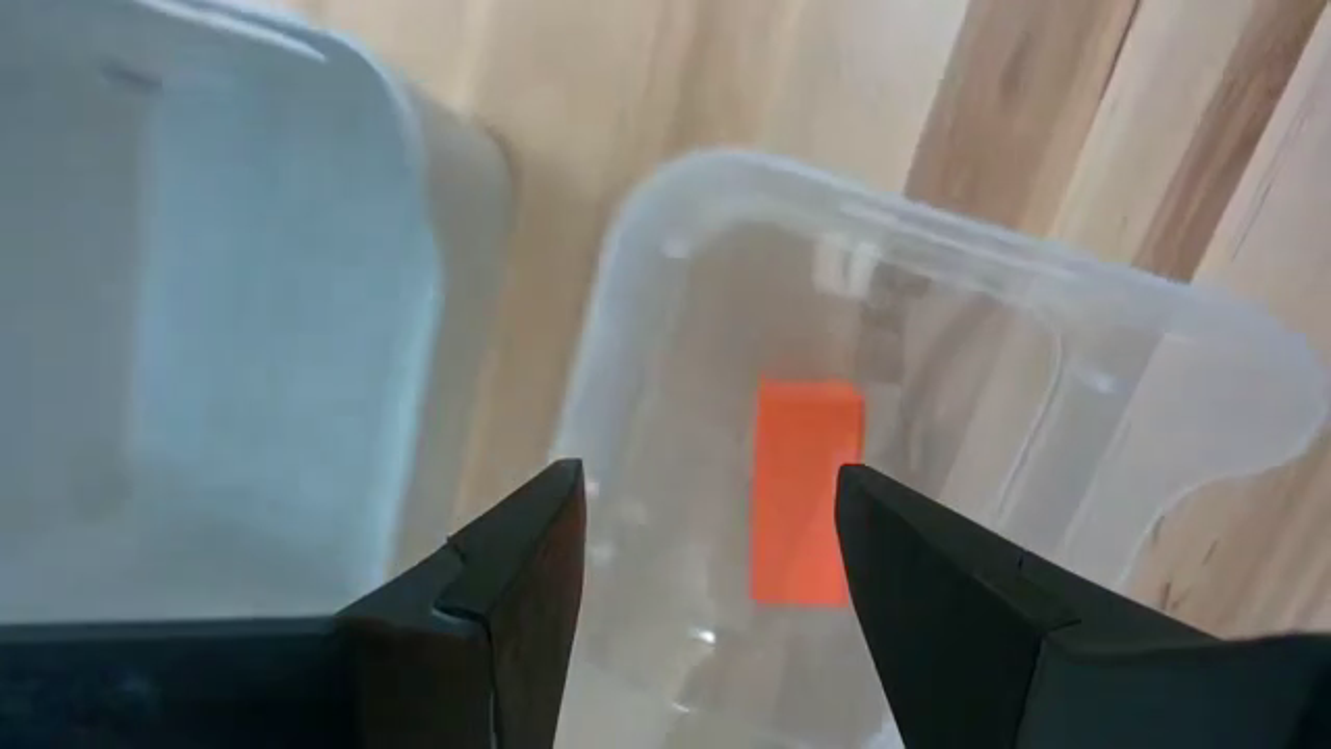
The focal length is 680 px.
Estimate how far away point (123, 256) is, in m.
0.224
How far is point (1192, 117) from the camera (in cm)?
18.8
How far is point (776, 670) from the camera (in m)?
0.243
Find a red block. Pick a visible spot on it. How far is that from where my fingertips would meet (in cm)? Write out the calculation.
Where the fingertips would meet: at (732, 498), depth: about 11.0 cm
Red block: at (805, 494), depth: about 18.8 cm
Ahead = object depth - fingertip depth = 18.8 - 11.0 = 7.8 cm
Right of the fingertips: about 2.8 cm
Down from the fingertips: about 1.3 cm
Distance = sqrt(ahead^2 + right^2 + down^2) = sqrt(7.8^2 + 2.8^2 + 1.3^2) = 8.4 cm
